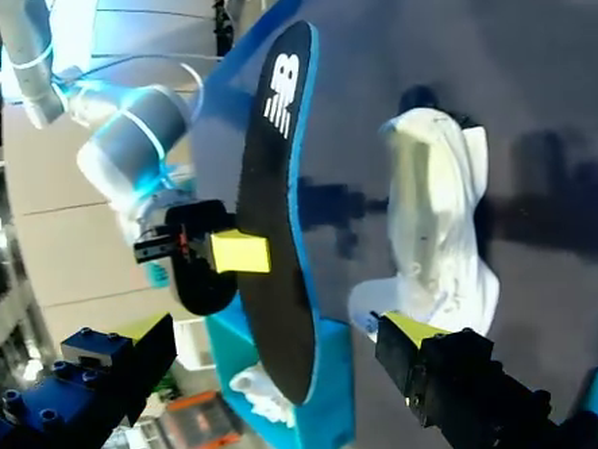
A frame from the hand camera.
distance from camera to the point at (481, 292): 24.2 centimeters
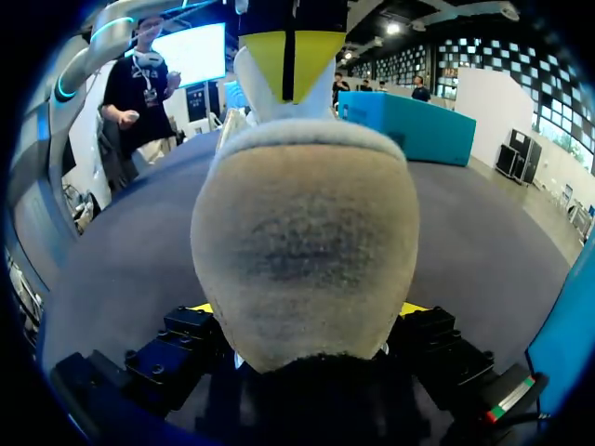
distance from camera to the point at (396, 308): 5.9 centimeters
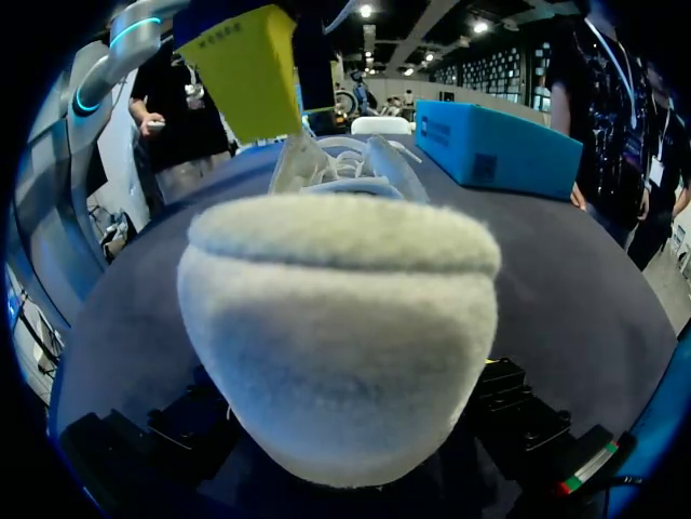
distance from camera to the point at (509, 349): 12.5 centimeters
